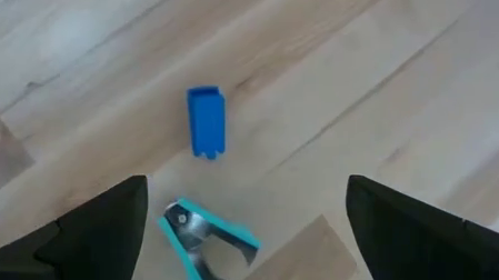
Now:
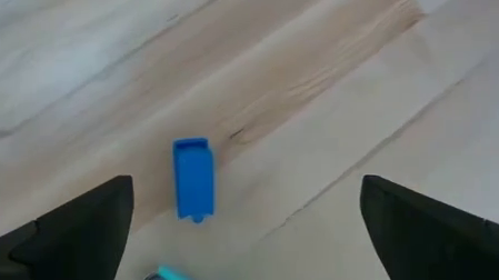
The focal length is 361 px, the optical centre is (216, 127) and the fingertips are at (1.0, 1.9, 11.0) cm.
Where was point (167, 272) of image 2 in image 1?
[185, 203]
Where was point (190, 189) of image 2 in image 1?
[204, 131]
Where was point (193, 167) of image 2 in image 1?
[207, 111]
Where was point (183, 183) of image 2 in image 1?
[198, 126]
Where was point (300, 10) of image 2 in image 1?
out of view
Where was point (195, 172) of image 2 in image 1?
[208, 116]
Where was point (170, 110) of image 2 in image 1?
[184, 62]
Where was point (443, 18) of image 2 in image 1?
out of view
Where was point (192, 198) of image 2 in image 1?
[207, 137]
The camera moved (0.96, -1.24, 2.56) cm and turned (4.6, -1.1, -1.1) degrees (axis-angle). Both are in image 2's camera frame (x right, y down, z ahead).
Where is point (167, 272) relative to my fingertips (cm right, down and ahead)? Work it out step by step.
Same point in image 1: (185, 203)
Lens distortion: small
Corrected for the turn = (185, 203) rotated by (-4.6, 1.1, 1.1) degrees = (190, 233)
Parallax in y = 233 - 272 = -39 px
Pixels from centre = 233 - 127 = 106 px
Depth = (focal length × move down - pixels from centre × move ahead) / parallax = (361 × (-1.24) - 106 × 2.56) / (-39) = (-447.64 - 271.36) / (-39) = -719 / (-39) = 18.4 cm
Right of the camera = (x - centre x) × depth / focal length = (167 - 216) × 18.4 / 361 = -2.5 cm
Down from the camera = (y - centre y) × depth / focal length = (272 - 127) × 18.4 / 361 = 7.4 cm
Offset = (right, down, depth) - fingertips = (-2.5, 7.4, 18.4) - (1.0, 1.9, 11.0) = (-3.5, 5.5, 7.4) cm
Is that point where the fingertips would close? no
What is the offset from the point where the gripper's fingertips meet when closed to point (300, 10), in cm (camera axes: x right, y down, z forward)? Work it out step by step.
Same point in image 1: out of view, so can't triangulate
Depth by eye ≈ 20.4 cm
Right of the camera = (x - centre x) × depth / focal length = (300 - 216) × 20.4 / 361 = 4.7 cm
Down from the camera = (y - centre y) × depth / focal length = (10 - 127) × 20.4 / 361 = -6.6 cm
Offset = (right, down, depth) - fingertips = (4.7, -6.6, 20.4) - (1.0, 1.9, 11.0) = (3.7, -8.5, 9.4) cm
Is that point where the fingertips would close? no
